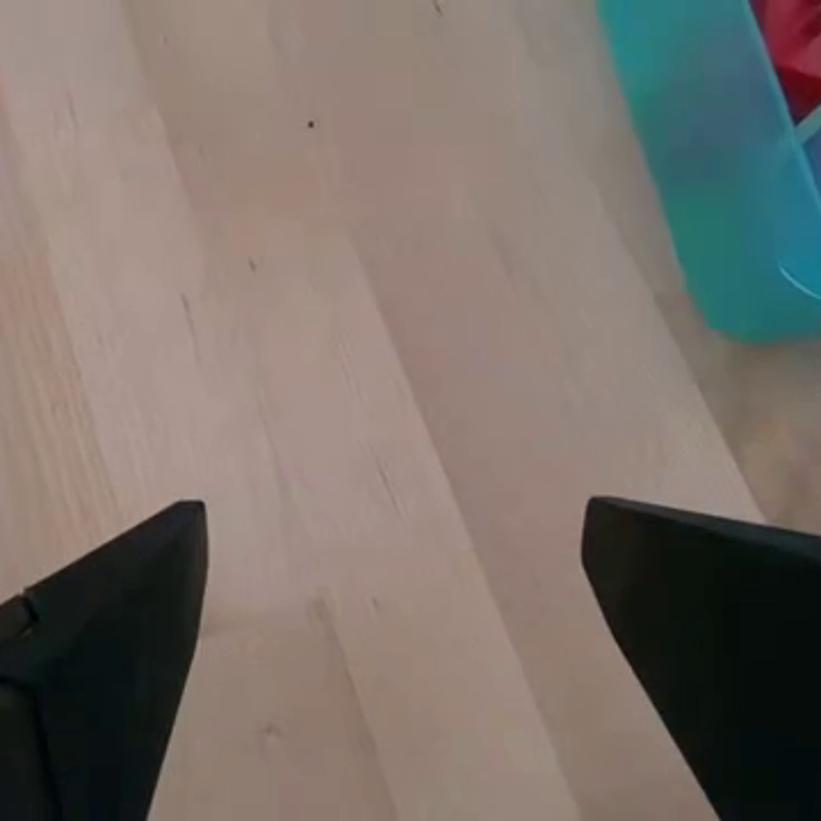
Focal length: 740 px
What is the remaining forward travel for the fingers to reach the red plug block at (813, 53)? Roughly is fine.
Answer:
15 cm
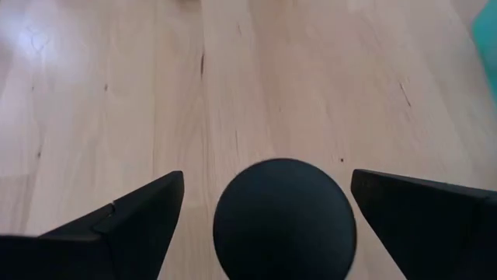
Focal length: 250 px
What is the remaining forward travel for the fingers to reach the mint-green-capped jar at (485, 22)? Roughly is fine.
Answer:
13 cm
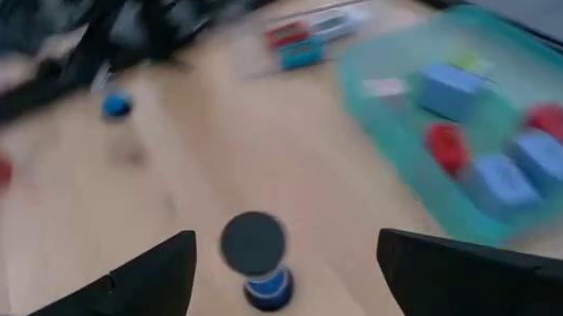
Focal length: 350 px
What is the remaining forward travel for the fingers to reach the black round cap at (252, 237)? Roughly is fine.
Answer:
12 cm
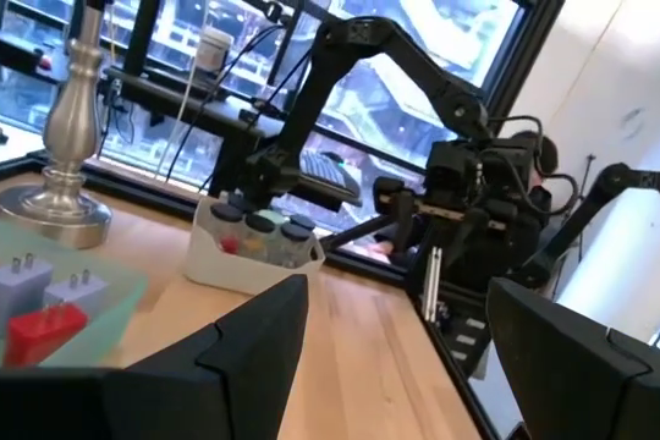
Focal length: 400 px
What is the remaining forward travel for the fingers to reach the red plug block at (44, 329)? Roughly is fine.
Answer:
16 cm
